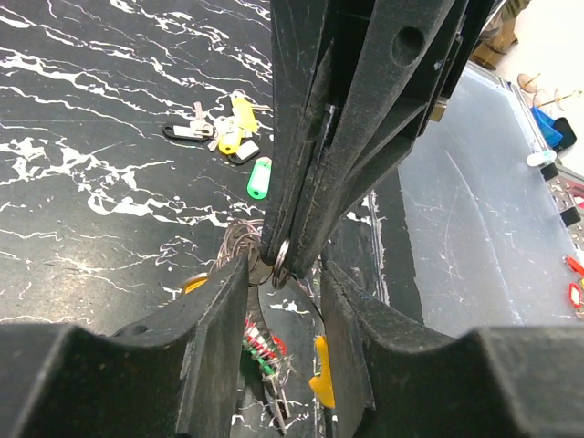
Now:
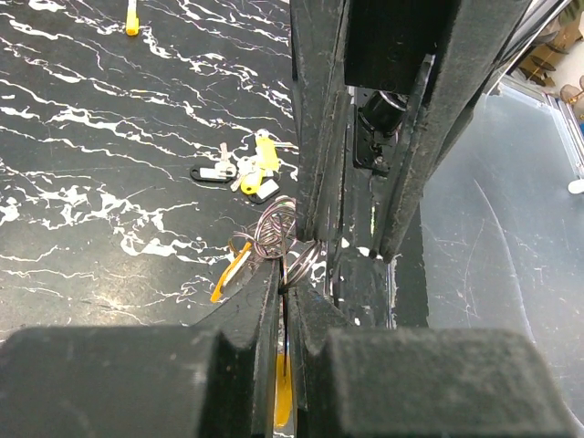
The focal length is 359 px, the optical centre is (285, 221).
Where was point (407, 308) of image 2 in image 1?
[395, 270]
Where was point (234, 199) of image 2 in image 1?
[212, 159]
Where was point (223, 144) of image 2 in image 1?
[197, 103]
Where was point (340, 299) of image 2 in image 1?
[329, 261]
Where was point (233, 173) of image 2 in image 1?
[209, 132]
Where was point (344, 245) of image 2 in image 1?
hidden
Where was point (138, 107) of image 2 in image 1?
[99, 59]
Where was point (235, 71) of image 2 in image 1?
[205, 32]
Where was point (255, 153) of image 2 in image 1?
[231, 114]
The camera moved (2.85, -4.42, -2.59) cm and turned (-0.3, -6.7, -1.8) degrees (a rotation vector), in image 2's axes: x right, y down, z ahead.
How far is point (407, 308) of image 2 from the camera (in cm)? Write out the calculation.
Same point in image 1: (395, 270)
Lens distortion: small
Corrected for the turn = (395, 270) rotated by (0.3, 6.7, 1.8) degrees = (441, 274)
Disparity in x = 441 - 407 = 34 px
Pixels from centre = 441 - 285 = 156 px
Depth = (focal length · move right - pixels from centre · move ahead) / disparity = (359 · 2.85 - 156 · (-2.59)) / 34 = (1023.15 - (-404.04)) / 34 = 1427.19 / 34 = 42.0 cm
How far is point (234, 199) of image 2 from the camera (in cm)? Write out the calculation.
Same point in image 1: (212, 159)
Lens distortion: small
Corrected for the turn = (212, 159) rotated by (0.3, 6.7, 1.8) degrees = (257, 157)
Disparity in y = 157 - 199 = -42 px
Pixels from centre = 157 - 221 = -64 px
Depth = (focal length · move down - pixels from centre · move ahead) / disparity = (359 · (-4.42) - (-64) · (-2.59)) / (-42) = (-1586.78 - 165.76) / (-42) = -1752.54 / (-42) = 41.7 cm
